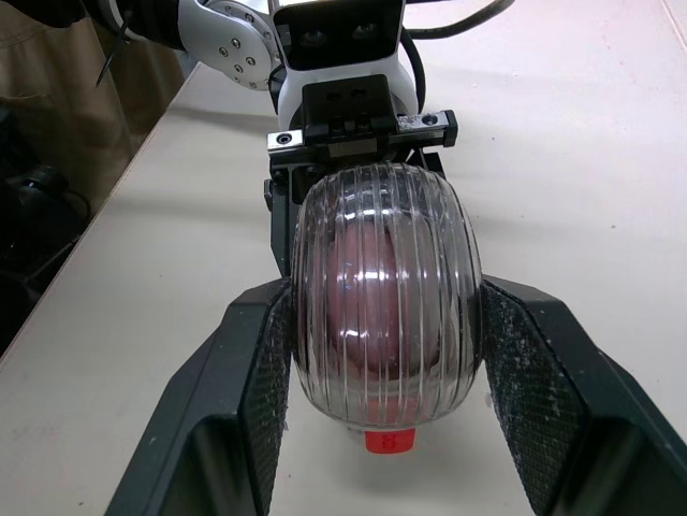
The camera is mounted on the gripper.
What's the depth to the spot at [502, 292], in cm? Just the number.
8.4

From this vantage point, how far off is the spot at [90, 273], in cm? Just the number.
22.6

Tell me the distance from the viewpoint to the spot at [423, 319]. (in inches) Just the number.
3.4

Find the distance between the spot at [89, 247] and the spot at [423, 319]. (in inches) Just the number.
8.7

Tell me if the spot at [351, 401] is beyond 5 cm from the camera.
yes

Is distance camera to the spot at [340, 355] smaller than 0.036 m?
no

